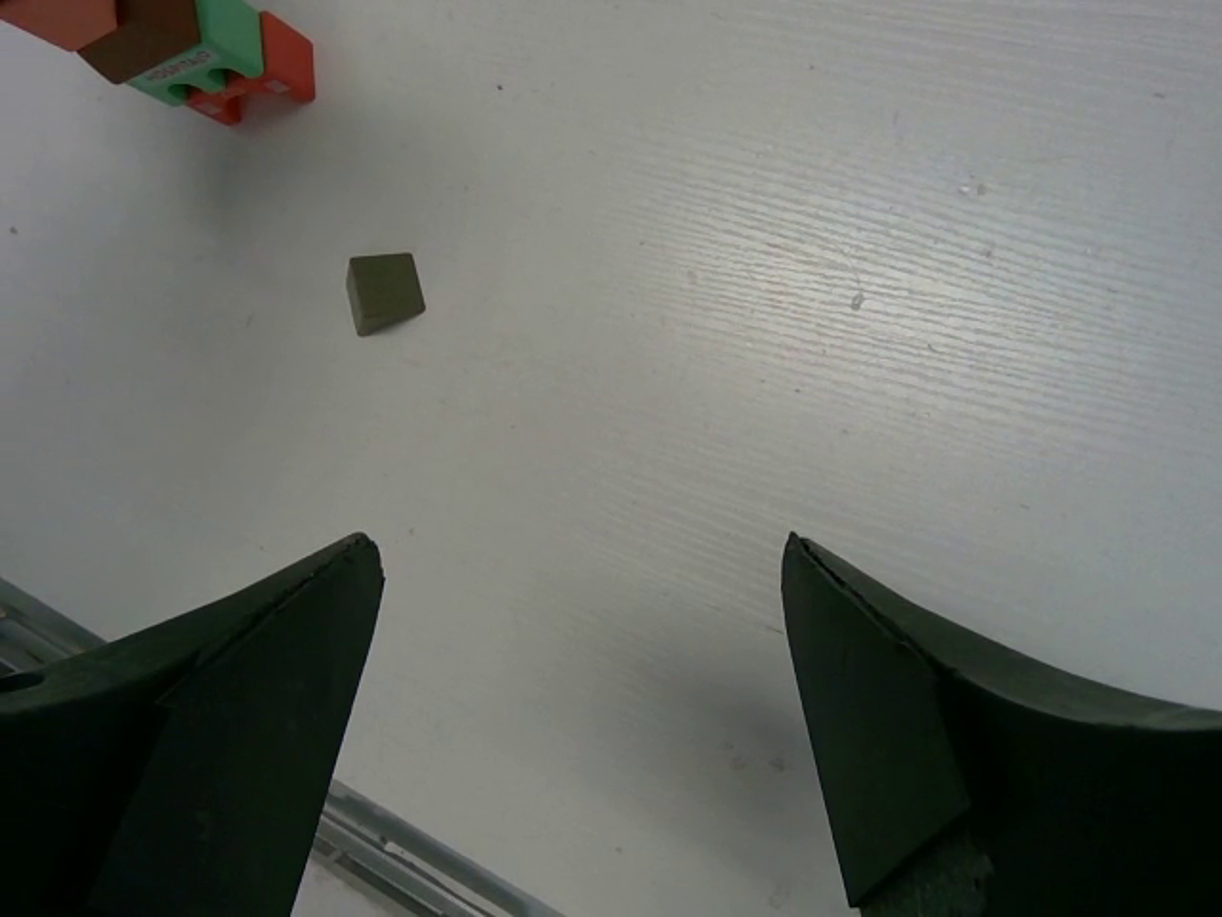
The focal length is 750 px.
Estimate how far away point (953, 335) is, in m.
0.267
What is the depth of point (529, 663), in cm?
33.1
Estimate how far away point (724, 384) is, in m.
0.297
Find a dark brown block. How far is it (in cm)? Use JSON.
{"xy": [384, 281], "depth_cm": 34.1}
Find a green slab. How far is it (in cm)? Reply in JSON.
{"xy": [231, 37], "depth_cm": 32.3}
